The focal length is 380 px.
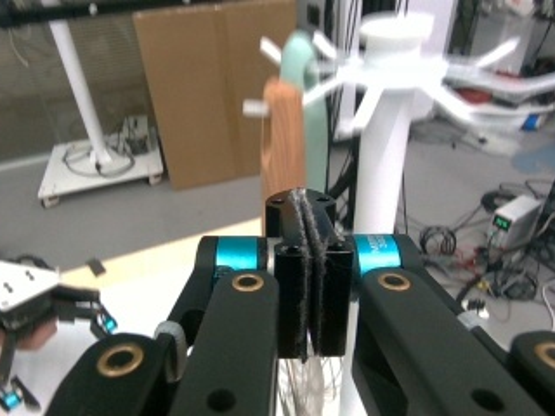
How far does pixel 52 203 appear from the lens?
6.473ft

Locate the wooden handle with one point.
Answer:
[283,130]

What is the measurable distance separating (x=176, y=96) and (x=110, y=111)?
0.825 m

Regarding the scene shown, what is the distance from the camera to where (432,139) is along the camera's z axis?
2.412 meters

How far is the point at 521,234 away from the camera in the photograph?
1534 millimetres

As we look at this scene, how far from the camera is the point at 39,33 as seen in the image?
207.1cm

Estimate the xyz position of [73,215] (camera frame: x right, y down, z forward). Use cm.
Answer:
(-105.8, 4.0, 189.8)

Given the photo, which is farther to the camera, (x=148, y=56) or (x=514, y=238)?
(x=148, y=56)

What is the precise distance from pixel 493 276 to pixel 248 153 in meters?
1.280

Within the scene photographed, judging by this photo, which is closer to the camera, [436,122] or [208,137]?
[208,137]

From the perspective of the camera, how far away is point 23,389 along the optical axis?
1.219ft

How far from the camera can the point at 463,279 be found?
1.445 meters

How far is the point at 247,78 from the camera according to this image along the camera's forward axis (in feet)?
6.055

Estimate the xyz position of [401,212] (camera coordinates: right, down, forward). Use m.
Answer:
(0.587, 0.020, 1.827)

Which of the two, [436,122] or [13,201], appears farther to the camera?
[436,122]

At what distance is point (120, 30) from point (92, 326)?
2.183 m

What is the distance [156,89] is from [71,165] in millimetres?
839

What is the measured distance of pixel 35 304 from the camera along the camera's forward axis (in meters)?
0.389
